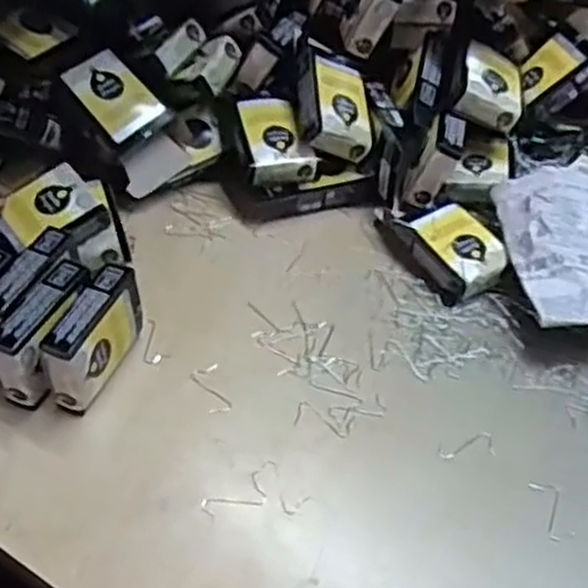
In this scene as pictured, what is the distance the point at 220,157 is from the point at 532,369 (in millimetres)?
278

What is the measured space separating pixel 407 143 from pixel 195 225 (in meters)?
0.165

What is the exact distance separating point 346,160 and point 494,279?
0.139m

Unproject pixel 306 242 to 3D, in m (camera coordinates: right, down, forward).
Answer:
(0.008, -0.035, 0.561)

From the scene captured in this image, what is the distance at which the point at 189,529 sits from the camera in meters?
0.406

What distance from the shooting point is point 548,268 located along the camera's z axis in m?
0.518

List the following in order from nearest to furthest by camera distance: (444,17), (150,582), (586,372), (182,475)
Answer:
(150,582) < (182,475) < (586,372) < (444,17)

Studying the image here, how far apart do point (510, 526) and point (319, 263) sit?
0.718 ft

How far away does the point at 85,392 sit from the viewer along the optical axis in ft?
1.449

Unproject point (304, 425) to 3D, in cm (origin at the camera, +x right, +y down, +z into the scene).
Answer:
(0.6, 7.8, 45.9)

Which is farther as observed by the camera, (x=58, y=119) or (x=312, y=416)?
(x=58, y=119)

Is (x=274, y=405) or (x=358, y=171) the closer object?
(x=274, y=405)

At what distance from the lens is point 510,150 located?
61.8 centimetres

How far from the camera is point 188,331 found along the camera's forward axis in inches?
19.72

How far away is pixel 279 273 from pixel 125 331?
12.4cm

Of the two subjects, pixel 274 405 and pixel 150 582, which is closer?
pixel 150 582

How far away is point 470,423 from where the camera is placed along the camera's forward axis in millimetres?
469

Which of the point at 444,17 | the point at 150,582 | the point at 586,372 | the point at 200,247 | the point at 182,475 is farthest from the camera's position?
the point at 444,17

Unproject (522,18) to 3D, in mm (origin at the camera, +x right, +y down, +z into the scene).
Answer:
(190, -228, 685)

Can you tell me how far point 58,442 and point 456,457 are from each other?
23.1cm

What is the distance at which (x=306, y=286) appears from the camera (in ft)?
1.758

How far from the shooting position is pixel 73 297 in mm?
438

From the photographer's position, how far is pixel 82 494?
41.5 cm
